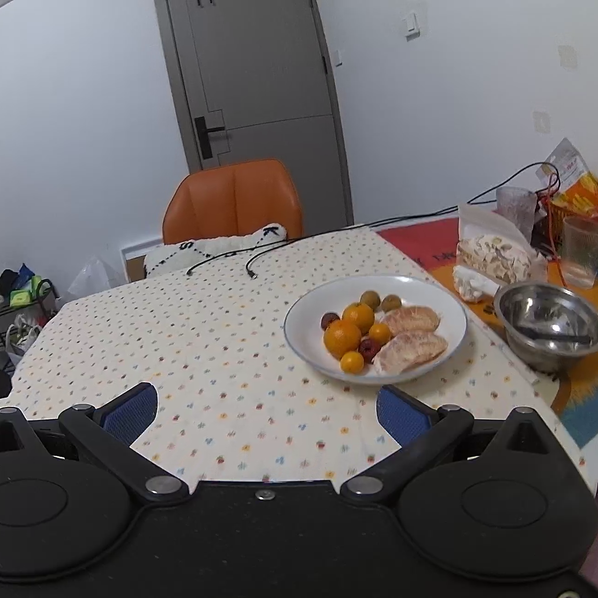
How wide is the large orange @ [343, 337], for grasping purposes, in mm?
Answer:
39 mm
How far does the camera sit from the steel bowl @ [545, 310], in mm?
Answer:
322 mm
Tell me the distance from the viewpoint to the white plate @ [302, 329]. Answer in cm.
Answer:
40 cm
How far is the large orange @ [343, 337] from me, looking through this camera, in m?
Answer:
0.36 m
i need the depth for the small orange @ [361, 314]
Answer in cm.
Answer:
39 cm
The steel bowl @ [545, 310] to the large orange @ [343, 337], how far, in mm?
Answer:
268 mm
